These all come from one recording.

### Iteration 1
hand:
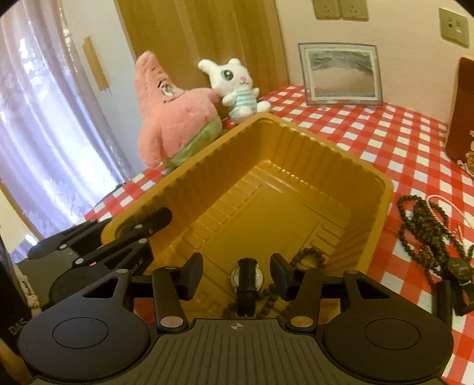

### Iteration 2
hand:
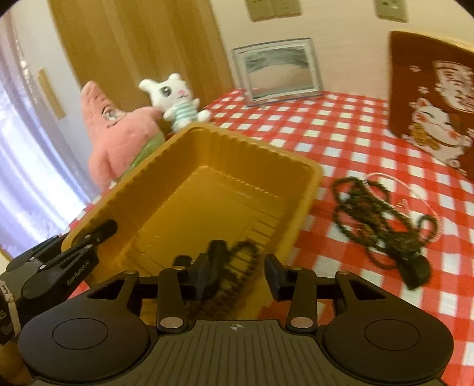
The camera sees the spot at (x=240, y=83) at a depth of 21 inches.
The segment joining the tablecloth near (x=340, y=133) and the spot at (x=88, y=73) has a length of 23 inches.
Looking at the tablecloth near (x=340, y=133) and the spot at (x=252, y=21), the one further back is the spot at (x=252, y=21).
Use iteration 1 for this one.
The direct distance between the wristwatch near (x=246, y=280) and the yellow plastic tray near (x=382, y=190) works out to 8 inches.
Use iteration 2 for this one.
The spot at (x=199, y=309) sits 9 inches from the camera.
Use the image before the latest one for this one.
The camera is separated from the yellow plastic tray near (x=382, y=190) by 9 inches.
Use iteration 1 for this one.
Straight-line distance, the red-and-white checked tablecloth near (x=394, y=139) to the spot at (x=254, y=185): 13 inches.
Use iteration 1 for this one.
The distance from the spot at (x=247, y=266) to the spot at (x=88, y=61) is 34 inches.
